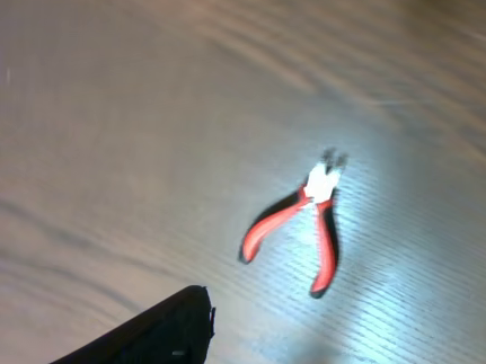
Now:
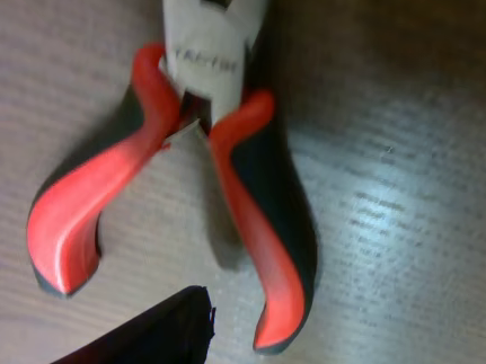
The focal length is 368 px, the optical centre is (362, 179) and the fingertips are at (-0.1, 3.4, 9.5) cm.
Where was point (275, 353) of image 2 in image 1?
[319, 297]
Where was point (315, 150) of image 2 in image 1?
[344, 214]
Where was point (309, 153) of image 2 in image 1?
[342, 215]
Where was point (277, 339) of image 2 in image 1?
[320, 288]
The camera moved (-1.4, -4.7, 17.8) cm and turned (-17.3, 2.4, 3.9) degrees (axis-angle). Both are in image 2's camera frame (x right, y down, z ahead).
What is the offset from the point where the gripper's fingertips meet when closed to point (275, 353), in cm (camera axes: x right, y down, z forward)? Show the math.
Match in image 1: (319, 297)
Lens distortion: small
With the camera's turn undone = (319, 297) rotated by (17.3, -2.4, -3.9) degrees = (310, 185)
Disparity in y = 185 - 353 = -168 px
Pixels from centre = 185 - 179 = 6 px
Depth = (focal length · move down - pixels from centre · move ahead) / disparity = (368 · (-4.7) - 6 · 17.8) / (-168) = (-1729.6 - 106.8) / (-168) = -1836.4 / (-168) = 10.9 cm
Right of the camera = (x - centre x) · depth / focal length = (275 - 362) · 10.9 / 368 = -2.6 cm
Down from the camera = (y - centre y) · depth / focal length = (353 - 179) · 10.9 / 368 = 5.2 cm
Offset = (right, down, depth) - fingertips = (-2.6, 5.2, 10.9) - (-0.1, 3.4, 9.5) = (-2.5, 1.8, 1.4) cm
Between the fingers? no
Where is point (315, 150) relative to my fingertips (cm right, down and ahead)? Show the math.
Match in image 1: (344, 214)
Lens distortion: small
With the camera's turn undone = (344, 214) rotated by (17.3, -2.4, -3.9) degrees = (327, 103)
Disparity in y = 103 - 150 = -47 px
Pixels from centre = 103 - 179 = -76 px
Depth = (focal length · move down - pixels from centre · move ahead) / disparity = (368 · (-4.7) - (-76) · 17.8) / (-47) = (-1729.6 - (-1352.8)) / (-47) = -376.8 / (-47) = 8.0 cm
Right of the camera = (x - centre x) · depth / focal length = (315 - 362) · 8.0 / 368 = -1.0 cm
Down from the camera = (y - centre y) · depth / focal length = (150 - 179) · 8.0 / 368 = -0.6 cm
Offset = (right, down, depth) - fingertips = (-1.0, -0.6, 8.0) - (-0.1, 3.4, 9.5) = (-0.9, -4.0, -1.5) cm
Between the fingers? no
